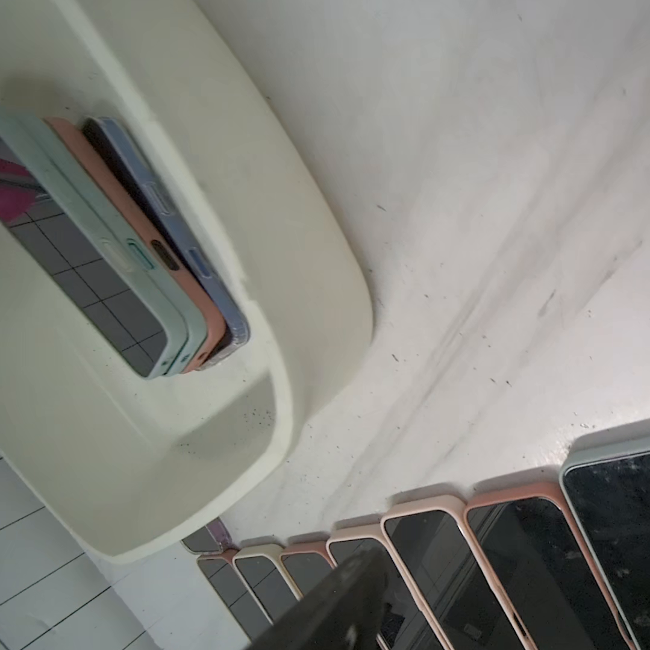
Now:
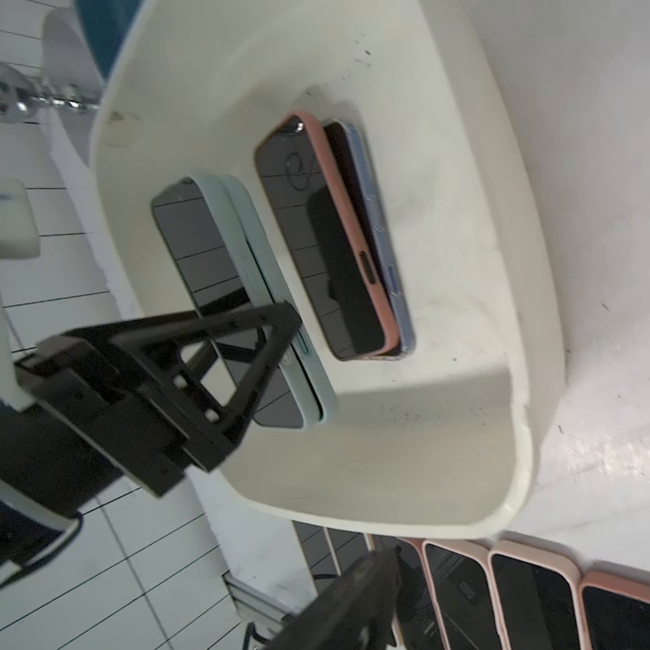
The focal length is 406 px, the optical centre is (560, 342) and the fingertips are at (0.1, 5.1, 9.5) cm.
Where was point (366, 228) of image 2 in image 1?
[152, 215]
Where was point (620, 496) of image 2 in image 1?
[467, 402]
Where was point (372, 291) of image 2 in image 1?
[179, 278]
